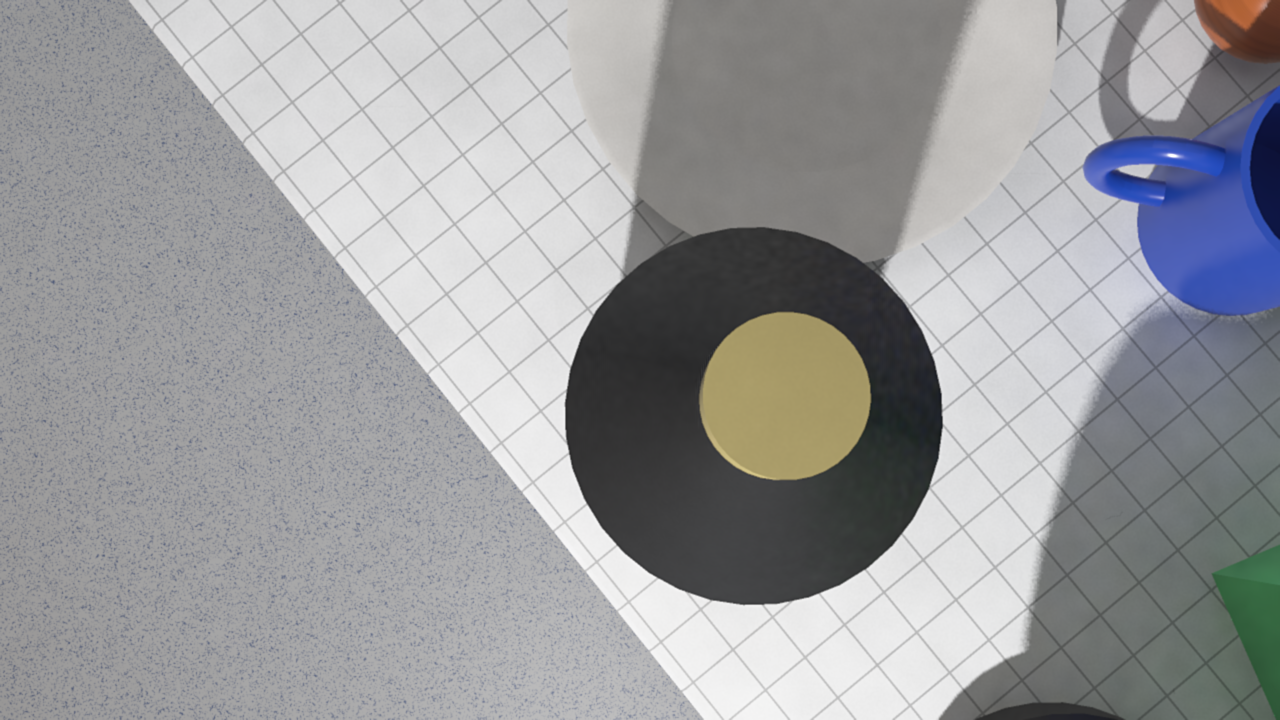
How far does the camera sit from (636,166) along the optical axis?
559 mm

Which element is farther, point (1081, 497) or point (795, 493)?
point (1081, 497)

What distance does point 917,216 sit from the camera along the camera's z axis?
1.834 ft

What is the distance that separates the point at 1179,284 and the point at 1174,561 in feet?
0.35

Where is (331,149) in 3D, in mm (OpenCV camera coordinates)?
(-123, -84, 581)

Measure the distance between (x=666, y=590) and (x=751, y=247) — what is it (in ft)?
0.86

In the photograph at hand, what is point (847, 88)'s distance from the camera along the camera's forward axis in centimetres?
57.8

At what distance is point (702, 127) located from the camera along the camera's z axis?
0.58m

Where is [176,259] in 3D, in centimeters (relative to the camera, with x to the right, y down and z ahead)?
(-47.6, -10.3, 150.4)

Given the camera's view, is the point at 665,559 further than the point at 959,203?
No

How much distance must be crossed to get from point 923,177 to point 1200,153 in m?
0.11

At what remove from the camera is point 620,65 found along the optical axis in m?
0.57

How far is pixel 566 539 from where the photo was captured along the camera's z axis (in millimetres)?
569

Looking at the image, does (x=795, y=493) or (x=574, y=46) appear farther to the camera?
(x=574, y=46)

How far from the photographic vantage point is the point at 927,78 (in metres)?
0.58

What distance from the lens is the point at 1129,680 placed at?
564 mm

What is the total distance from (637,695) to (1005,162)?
1009 millimetres
